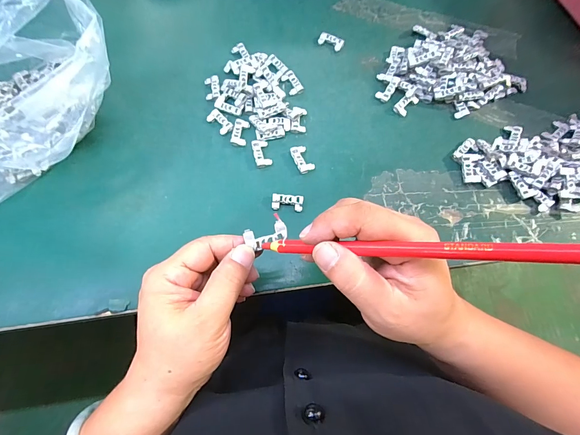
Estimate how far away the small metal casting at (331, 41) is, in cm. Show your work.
Opposite edges: (318, 37), (342, 47)
Real span: about 3.2 cm
Span in the image = sqrt((342 - 318)^2 + (47 - 37)^2) = 26 px
Focal length: about 310 px
Distance from the camera = focal length * real span / span in the image = 310 * 3.2 / 26 = 38.2 cm
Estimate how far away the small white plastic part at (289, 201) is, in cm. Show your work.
Opposite edges: (271, 201), (303, 204)
Real span: about 3.1 cm
Span in the image = sqrt((303 - 271)^2 + (204 - 201)^2) = 32 px
Distance from the camera = focal length * real span / span in the image = 310 * 3.1 / 32 = 30.0 cm
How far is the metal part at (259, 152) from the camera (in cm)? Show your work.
Opposite edges: (257, 140), (264, 167)
Real span: about 3.0 cm
Span in the image = sqrt((264 - 257)^2 + (167 - 140)^2) = 28 px
Distance from the camera = focal length * real span / span in the image = 310 * 3.0 / 28 = 33.2 cm
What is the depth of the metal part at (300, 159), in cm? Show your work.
Opposite edges: (295, 146), (308, 172)
Real span: about 3.0 cm
Span in the image = sqrt((308 - 295)^2 + (172 - 146)^2) = 29 px
Distance from the camera = focal length * real span / span in the image = 310 * 3.0 / 29 = 32.1 cm
